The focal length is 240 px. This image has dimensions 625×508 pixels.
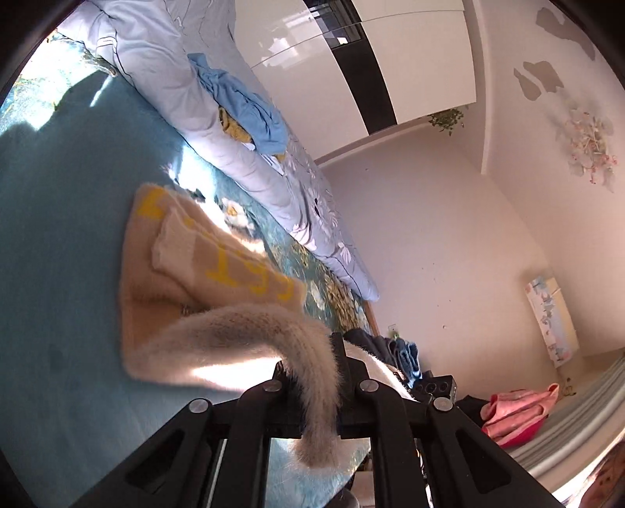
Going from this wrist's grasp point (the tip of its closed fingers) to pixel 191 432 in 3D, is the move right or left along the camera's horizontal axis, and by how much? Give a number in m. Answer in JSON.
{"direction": "left", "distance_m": 0.036}

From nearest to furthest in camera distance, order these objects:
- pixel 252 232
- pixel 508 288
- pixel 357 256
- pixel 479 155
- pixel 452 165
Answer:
pixel 252 232 → pixel 357 256 → pixel 508 288 → pixel 479 155 → pixel 452 165

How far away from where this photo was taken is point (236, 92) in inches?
15.04

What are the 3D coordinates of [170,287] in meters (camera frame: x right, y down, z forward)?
(-0.142, 0.012, 0.202)

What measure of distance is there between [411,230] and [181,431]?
2.81m

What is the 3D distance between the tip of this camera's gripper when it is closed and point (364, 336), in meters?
0.53

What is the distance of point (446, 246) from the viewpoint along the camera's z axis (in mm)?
2312

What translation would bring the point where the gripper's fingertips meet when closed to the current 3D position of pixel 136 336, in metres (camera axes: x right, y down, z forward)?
(-0.155, 0.018, 0.030)

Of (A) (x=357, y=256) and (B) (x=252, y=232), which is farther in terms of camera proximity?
(A) (x=357, y=256)

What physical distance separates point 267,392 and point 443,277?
252.8 cm

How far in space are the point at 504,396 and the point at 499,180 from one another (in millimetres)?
2367

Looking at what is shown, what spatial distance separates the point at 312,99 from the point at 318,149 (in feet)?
1.65

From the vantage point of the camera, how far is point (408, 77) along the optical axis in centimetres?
131.8

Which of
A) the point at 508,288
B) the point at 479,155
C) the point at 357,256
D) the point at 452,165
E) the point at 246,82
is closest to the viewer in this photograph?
the point at 246,82

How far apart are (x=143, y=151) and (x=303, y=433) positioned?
362 millimetres

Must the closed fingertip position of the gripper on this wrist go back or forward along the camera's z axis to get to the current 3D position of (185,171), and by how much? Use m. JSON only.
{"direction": "forward", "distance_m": 0.184}

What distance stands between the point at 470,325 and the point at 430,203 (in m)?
1.48

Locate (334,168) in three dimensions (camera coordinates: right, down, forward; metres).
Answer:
(0.280, -1.645, 3.446)

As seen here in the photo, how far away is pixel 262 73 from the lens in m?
1.16

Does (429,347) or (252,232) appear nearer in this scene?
(252,232)

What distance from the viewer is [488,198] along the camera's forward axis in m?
2.22

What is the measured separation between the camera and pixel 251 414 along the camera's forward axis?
6.2 cm

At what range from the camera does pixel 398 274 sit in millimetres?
2454

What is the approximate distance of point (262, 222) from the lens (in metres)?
0.51

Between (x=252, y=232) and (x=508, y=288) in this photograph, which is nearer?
(x=252, y=232)

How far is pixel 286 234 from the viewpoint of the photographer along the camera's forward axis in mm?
624

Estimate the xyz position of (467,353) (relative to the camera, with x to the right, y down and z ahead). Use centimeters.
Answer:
(142.8, 74.5, 186.5)
